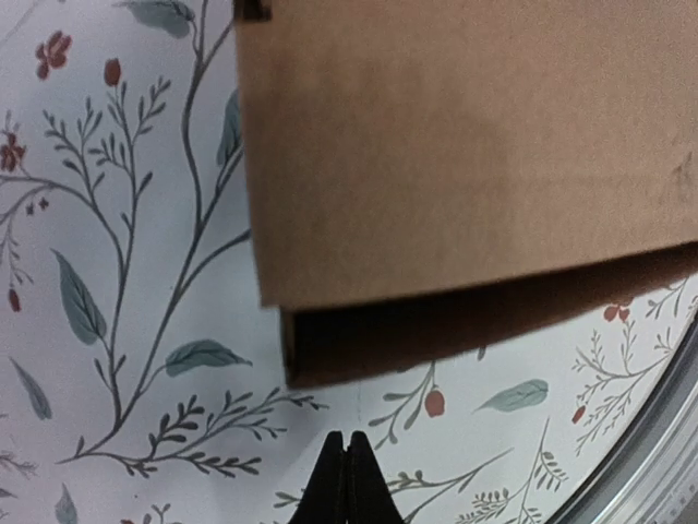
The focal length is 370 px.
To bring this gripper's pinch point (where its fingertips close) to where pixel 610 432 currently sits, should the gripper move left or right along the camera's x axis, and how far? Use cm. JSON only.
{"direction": "right", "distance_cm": 12.3}

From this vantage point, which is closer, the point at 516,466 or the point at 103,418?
the point at 103,418

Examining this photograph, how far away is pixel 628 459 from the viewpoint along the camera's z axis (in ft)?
0.477

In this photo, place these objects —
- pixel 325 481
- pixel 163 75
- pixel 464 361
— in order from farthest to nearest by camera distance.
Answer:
pixel 464 361 > pixel 163 75 > pixel 325 481

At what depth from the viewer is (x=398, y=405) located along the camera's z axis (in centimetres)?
11.2

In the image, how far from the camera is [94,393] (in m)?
0.099

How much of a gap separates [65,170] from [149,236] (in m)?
0.037

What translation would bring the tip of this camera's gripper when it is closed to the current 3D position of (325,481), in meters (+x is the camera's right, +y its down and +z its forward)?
(-0.005, -0.005, -0.024)

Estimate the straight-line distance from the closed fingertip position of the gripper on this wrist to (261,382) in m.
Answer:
0.033

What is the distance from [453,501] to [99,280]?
0.490 ft

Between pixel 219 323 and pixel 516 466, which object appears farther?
pixel 516 466

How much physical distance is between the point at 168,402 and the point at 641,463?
0.773 ft

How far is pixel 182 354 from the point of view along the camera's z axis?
102 millimetres

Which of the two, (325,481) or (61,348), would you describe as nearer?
(325,481)

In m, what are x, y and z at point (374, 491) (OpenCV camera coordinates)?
(0.006, 0.047, 0.064)

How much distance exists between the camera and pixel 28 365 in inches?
3.73

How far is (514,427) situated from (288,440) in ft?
0.271

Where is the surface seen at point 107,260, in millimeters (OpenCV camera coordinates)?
(-71, 1, 96)

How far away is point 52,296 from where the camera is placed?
0.094 meters

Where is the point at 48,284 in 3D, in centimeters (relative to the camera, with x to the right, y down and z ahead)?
(-9.6, 0.9, 9.3)

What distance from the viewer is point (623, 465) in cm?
14.5

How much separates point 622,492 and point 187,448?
0.222 meters

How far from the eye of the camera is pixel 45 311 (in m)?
0.094

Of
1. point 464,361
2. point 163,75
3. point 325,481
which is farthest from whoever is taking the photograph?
point 464,361

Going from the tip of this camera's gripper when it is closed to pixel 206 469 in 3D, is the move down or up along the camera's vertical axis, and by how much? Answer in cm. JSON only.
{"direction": "down", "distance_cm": 2.0}

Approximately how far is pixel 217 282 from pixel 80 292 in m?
0.047

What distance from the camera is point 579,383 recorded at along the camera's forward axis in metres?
0.122
